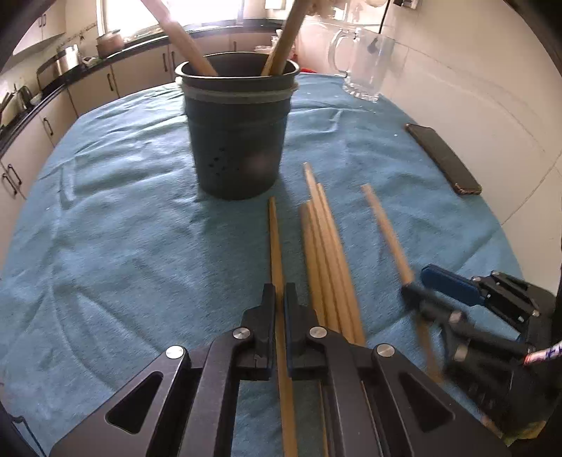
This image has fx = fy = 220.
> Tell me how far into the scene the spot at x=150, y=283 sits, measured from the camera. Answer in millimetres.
126 mm
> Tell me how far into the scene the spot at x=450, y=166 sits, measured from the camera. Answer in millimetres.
241 mm
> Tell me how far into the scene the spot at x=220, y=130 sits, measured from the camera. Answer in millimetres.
115 mm
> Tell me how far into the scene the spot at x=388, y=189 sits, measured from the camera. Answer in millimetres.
198 mm
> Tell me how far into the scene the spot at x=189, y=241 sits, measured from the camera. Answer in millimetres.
147 mm
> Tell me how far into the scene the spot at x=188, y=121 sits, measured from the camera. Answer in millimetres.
118 mm
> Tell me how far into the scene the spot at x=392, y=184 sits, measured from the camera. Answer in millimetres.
203 mm
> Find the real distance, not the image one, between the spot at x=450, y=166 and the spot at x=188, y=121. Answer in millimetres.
344 mm
